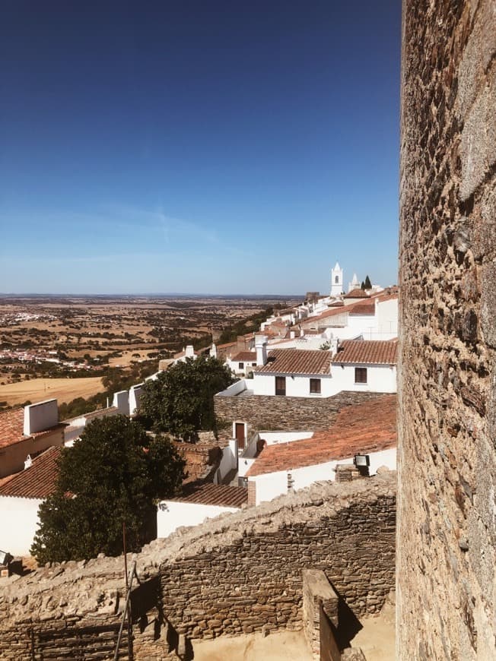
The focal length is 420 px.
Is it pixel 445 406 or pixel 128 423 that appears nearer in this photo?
pixel 445 406

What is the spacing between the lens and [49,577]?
24.7ft

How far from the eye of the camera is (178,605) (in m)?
7.45

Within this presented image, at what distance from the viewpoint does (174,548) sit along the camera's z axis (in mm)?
7570

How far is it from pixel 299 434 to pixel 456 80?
13.7 meters

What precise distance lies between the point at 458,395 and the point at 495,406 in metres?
0.47

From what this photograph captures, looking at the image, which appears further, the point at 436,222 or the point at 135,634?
the point at 135,634

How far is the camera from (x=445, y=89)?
86.9 inches

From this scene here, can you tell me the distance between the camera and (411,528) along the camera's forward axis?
10.6ft

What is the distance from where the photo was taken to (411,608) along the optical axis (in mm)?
3285

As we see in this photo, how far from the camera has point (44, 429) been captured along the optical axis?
56.0 feet

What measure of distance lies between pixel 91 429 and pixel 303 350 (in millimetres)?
12232

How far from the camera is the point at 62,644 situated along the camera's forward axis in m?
6.74

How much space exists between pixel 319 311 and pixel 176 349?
2850 centimetres

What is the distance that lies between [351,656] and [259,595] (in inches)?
86.7

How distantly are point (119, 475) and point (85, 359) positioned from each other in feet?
200

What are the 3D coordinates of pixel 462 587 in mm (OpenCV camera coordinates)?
(1043, 1249, 2057)

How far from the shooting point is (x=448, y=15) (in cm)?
212

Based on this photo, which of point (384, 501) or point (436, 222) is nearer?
point (436, 222)

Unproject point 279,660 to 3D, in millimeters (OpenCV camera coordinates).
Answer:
(522, 5461, 7004)

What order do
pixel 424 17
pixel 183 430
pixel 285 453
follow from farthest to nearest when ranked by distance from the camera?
pixel 183 430 > pixel 285 453 > pixel 424 17

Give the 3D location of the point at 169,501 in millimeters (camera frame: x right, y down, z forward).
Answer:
(-1866, 4066, 10047)

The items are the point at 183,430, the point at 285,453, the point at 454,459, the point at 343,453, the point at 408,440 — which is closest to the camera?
the point at 454,459
